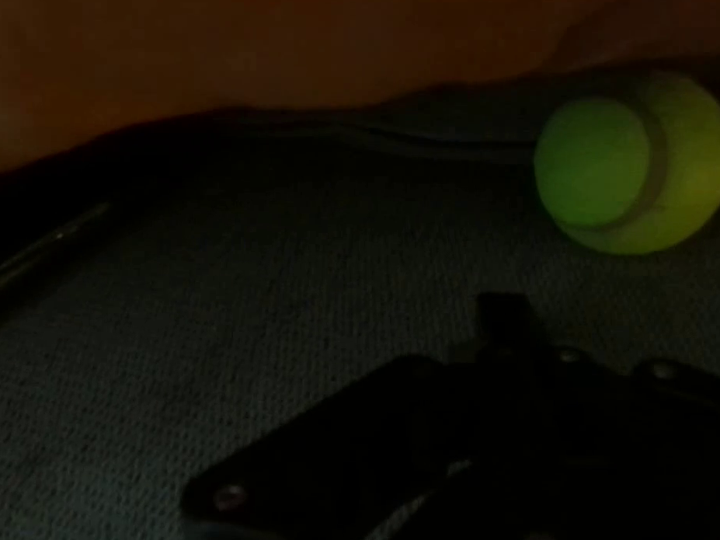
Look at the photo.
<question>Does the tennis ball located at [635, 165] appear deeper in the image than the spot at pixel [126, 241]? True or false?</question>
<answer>false</answer>
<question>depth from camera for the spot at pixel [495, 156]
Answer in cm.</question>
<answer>23.0 cm</answer>
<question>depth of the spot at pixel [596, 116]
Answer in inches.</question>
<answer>6.9 in</answer>
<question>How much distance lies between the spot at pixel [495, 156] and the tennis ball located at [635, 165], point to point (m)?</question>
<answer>0.068 m</answer>
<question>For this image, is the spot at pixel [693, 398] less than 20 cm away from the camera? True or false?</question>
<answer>true</answer>
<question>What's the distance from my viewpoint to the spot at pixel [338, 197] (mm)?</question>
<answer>240 mm</answer>
